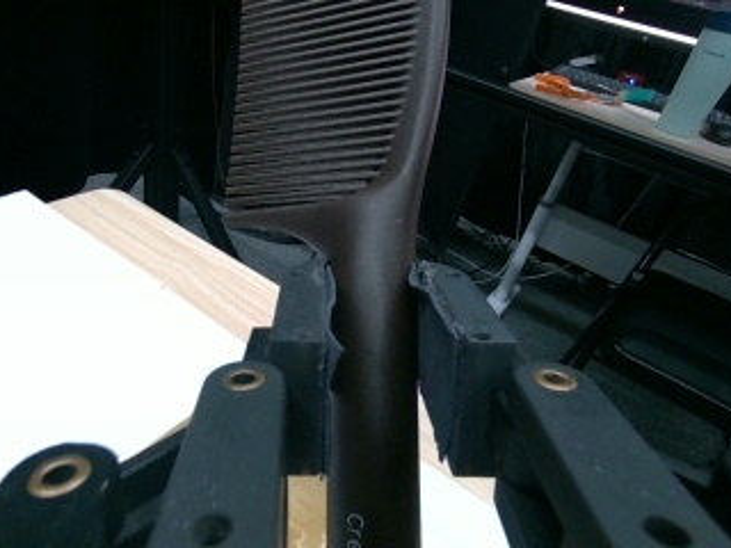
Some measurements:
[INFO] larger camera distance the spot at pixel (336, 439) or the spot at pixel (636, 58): the spot at pixel (636, 58)
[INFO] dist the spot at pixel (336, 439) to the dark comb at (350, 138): 2.4 inches
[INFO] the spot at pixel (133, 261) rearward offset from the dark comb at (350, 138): 13.3 inches
